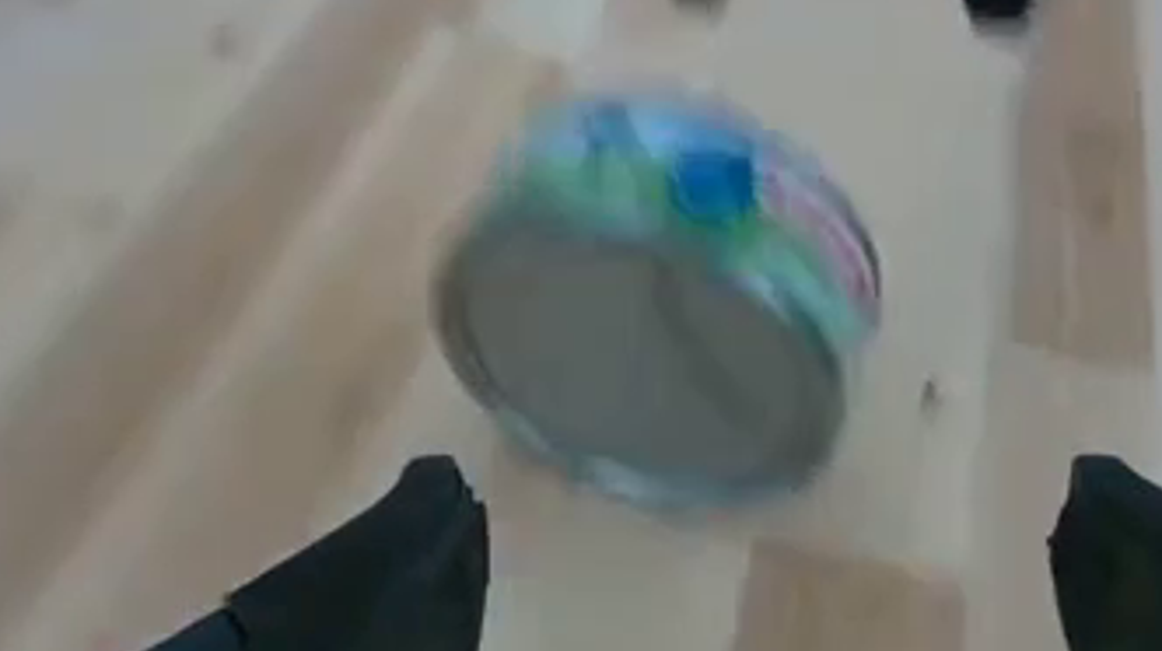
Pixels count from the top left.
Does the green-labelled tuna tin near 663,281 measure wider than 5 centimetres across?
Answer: Yes
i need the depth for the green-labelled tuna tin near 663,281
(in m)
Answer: 0.196
